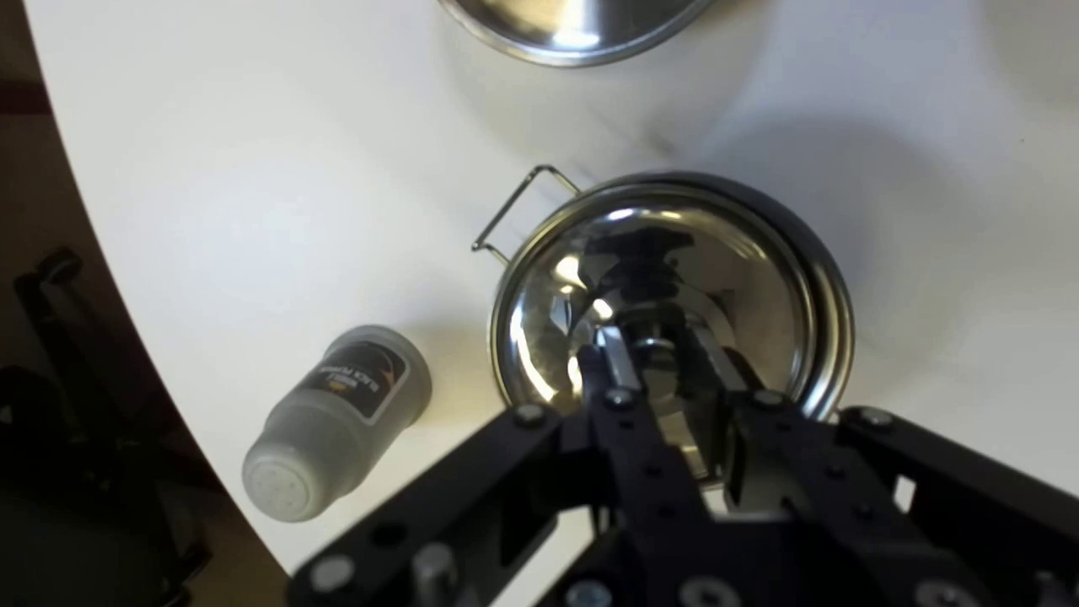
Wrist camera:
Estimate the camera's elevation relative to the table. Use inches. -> It's 8.3 inches up.
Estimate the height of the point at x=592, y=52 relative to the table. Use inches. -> It's 0.9 inches up.
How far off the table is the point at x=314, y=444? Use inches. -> It's 2.6 inches up.
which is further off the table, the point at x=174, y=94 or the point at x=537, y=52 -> The point at x=537, y=52 is higher.
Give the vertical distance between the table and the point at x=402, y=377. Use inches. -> Its height is 0.7 inches.
